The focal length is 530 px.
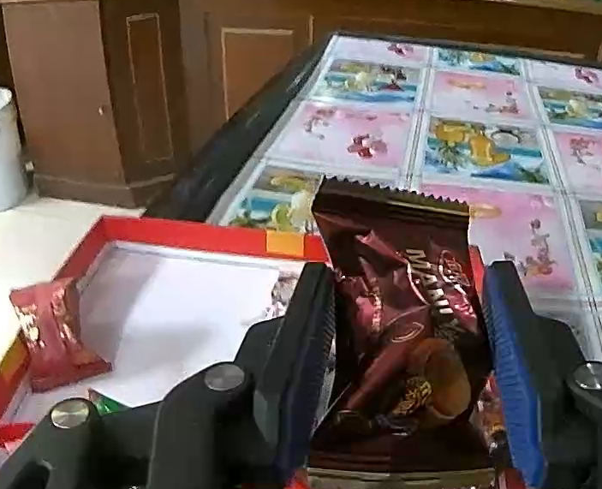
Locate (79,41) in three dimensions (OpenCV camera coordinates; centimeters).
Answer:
(-69.1, -56.2, 140.6)

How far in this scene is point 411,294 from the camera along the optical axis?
4.20 inches

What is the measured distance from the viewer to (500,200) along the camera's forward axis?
0.438 meters

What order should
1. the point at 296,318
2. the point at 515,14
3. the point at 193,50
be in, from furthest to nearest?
the point at 193,50, the point at 515,14, the point at 296,318

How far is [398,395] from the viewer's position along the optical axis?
102 millimetres

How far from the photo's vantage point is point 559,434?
2.69 inches

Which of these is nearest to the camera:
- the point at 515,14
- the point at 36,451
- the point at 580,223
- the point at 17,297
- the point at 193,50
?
the point at 36,451

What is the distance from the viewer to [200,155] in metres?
0.511

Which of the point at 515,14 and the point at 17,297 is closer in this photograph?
the point at 17,297

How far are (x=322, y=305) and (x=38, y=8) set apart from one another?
1656 mm

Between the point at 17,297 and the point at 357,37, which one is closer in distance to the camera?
the point at 17,297

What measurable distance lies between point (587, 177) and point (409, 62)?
33.7 cm

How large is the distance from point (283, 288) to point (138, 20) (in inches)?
54.52

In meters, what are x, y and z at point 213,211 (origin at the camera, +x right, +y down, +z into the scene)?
(-0.073, -0.025, 0.434)

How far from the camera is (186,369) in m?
0.286

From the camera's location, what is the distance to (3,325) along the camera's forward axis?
4.302 feet

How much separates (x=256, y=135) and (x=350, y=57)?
0.261 meters

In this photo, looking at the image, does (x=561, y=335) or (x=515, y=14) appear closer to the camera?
(x=561, y=335)

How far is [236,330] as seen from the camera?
0.310m

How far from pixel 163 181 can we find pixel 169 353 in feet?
5.056

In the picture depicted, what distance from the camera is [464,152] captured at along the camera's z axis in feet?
1.668

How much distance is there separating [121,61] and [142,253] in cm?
129.9

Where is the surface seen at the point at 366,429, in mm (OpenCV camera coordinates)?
(12, 38, 102)
